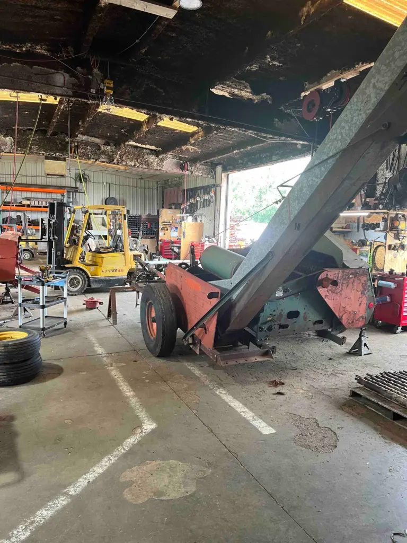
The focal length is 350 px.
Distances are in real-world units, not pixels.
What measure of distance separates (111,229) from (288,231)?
28.0 ft

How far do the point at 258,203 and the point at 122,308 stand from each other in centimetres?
1837

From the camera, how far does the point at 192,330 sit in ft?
13.2

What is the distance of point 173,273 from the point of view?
4871 mm

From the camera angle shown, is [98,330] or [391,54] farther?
[98,330]

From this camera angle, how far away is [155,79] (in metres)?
4.58

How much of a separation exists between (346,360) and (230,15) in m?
4.35

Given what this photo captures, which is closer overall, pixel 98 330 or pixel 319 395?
pixel 319 395

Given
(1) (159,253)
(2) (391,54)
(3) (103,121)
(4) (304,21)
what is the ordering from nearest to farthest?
(2) (391,54), (4) (304,21), (3) (103,121), (1) (159,253)

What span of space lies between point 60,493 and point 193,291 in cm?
245

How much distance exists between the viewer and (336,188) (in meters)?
2.62

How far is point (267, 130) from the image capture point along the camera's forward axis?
552 centimetres

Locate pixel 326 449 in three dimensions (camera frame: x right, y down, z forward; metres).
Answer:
(1.00, 1.44, 2.79)

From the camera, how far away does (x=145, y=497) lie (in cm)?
222

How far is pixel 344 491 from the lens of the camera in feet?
7.66

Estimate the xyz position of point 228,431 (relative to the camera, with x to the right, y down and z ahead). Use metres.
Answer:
(0.21, 1.39, 3.01)

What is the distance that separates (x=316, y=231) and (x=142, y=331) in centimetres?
311

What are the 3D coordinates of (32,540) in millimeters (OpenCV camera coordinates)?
(-934, 1467, 1889)

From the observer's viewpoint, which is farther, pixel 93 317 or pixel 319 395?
pixel 93 317

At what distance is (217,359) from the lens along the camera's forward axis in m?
3.79

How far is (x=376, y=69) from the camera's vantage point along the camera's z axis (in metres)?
2.20

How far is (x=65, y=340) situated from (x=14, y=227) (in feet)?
33.6

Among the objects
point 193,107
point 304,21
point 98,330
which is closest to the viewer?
point 304,21
